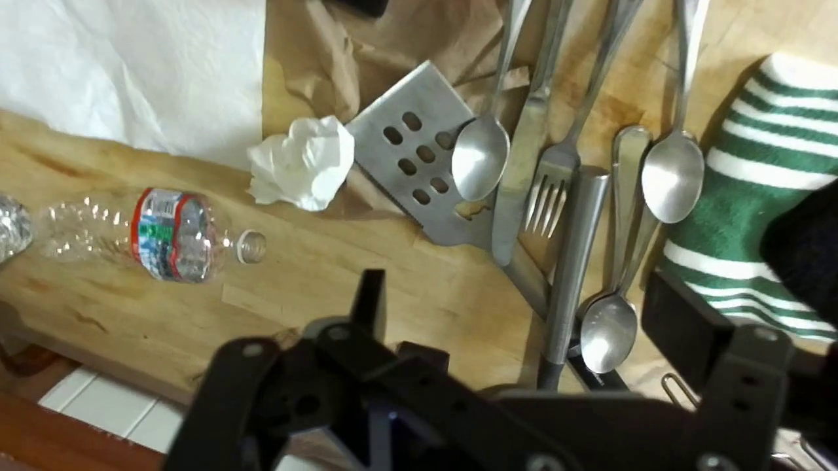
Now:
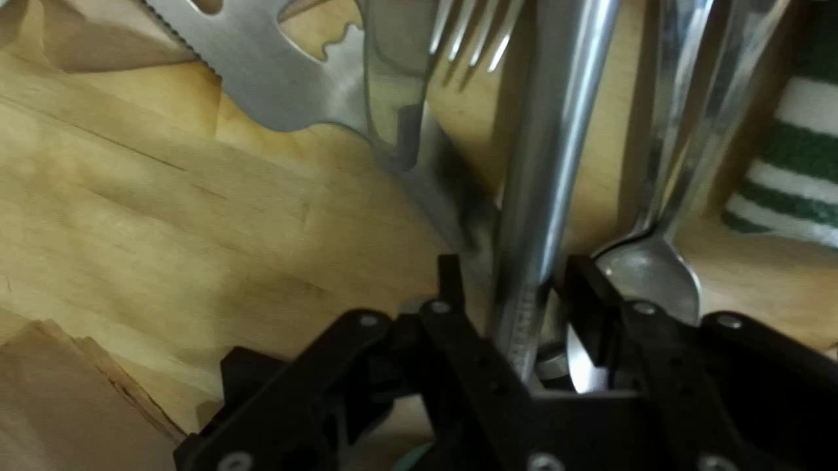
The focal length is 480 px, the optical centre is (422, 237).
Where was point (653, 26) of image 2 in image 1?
[614, 213]
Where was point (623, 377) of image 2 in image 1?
on the gripper
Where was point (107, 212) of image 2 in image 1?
[349, 277]
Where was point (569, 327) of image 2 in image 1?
[580, 335]
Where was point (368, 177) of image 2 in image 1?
[485, 265]
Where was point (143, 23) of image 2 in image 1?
[394, 208]
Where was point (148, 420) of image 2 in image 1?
hidden
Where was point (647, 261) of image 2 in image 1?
[615, 306]
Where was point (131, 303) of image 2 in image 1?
hidden
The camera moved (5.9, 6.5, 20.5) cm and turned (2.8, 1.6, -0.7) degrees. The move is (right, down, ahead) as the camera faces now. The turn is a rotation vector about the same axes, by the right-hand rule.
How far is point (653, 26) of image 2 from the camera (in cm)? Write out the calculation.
In image 1: (614, 213)
Lens distortion: small
With the camera's turn undone = (614, 213) rotated by (-2.8, -1.6, 0.7) degrees = (599, 239)
Shift in y = 239 - 26 = 213 px
Pixels from centre = 239 - 237 = 2 px
Depth = (focal length · move down - pixels from centre · move ahead) / shift = (480 · 6.5 - 2 · 20.5) / 213 = (3120 - 41) / 213 = 3079 / 213 = 14.5 cm
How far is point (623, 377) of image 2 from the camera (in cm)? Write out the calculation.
In image 1: it moves with the camera, so can't triangulate
Estimated depth ≈ 11.2 cm
